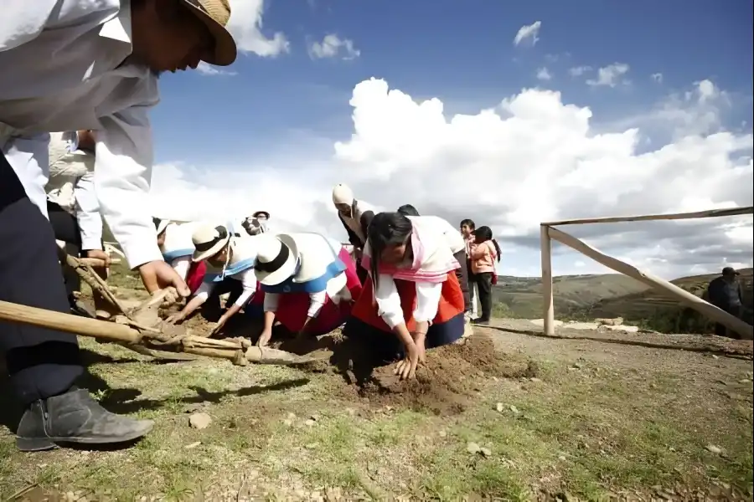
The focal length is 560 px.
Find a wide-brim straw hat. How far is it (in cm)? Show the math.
Pixel: (275, 258)
Opposite edges: (267, 285), (283, 233)
Span in pixels = √((283 − 267)² + (285 − 233)²) = 54 px
True span ≈ 29.9 cm
Depth = focal length × true span ÷ span in pixels = 560 × 29.9 ÷ 54 = 310.1 cm
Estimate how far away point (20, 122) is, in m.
1.44
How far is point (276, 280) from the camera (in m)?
3.00
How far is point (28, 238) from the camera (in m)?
1.40
